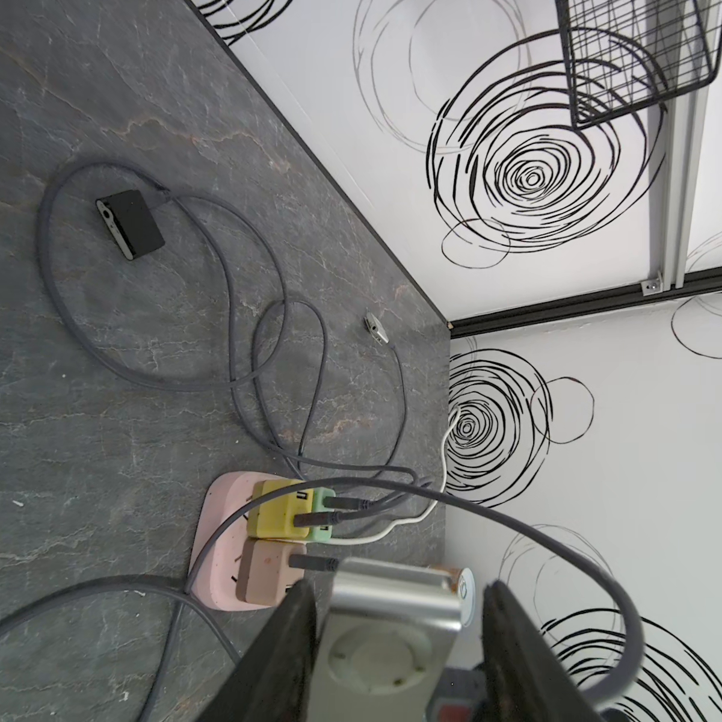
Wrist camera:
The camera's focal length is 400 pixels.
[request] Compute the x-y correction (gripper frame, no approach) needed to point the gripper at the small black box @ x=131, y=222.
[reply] 19.4 cm to the left and 4.3 cm up.
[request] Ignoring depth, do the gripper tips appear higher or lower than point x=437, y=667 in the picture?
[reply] Higher.
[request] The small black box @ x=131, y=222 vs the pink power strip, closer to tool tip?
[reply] The pink power strip.
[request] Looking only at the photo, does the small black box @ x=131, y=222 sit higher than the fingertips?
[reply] Yes.
